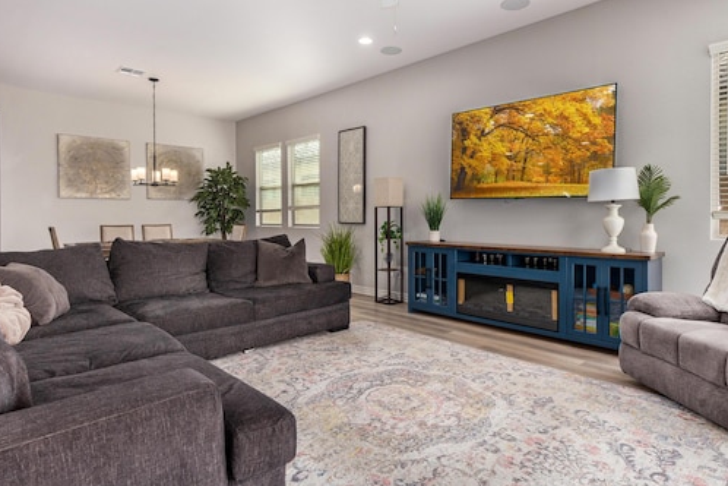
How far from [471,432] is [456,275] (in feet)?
7.82

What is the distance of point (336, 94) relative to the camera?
6.30 metres

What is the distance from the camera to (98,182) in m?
6.93

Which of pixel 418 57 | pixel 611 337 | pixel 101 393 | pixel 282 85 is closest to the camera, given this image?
pixel 101 393

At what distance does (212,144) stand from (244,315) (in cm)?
564

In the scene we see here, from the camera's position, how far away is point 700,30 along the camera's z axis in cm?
314

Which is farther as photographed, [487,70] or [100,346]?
[487,70]

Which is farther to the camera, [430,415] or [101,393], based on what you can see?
[430,415]

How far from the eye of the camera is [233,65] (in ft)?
17.2

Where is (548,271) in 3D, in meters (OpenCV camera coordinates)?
(1.56, 0.23, 3.69)

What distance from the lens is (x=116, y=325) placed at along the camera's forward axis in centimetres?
259

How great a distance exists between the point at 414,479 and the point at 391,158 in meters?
4.26

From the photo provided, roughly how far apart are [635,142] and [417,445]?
3.03m

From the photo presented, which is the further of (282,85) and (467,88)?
(282,85)

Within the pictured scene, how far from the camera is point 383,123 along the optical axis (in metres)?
5.63

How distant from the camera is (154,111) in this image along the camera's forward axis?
7.26 meters

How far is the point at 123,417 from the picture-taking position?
1091 millimetres

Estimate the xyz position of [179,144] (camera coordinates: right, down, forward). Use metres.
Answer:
(-3.21, -1.73, 7.70)

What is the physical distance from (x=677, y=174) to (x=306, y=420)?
10.5 ft

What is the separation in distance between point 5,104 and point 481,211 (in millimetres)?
6474

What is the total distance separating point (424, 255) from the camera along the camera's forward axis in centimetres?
477

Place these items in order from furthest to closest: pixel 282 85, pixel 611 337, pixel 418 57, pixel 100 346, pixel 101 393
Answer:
pixel 282 85
pixel 418 57
pixel 611 337
pixel 100 346
pixel 101 393

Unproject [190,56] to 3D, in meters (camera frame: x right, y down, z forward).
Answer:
(-1.97, -2.13, 4.96)
